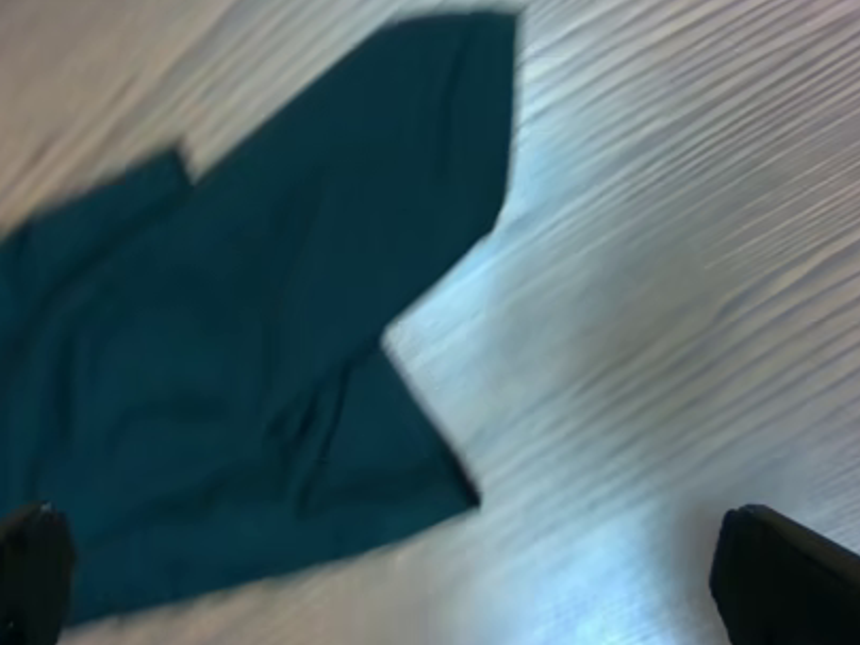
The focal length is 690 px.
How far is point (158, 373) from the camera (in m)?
0.42
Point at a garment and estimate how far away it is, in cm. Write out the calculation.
Position in the image: (162, 382)
Endpoints: (58, 204), (253, 580)
Size in pixels = sqrt((253 - 58)^2 + (580 - 204)^2) = 424 px
Real size ≈ 26.1 cm
Distance = focal length * real size / size in pixels = 690 * 26.1 / 424 = 42.5 cm
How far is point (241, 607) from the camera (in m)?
0.42
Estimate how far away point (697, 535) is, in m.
0.37
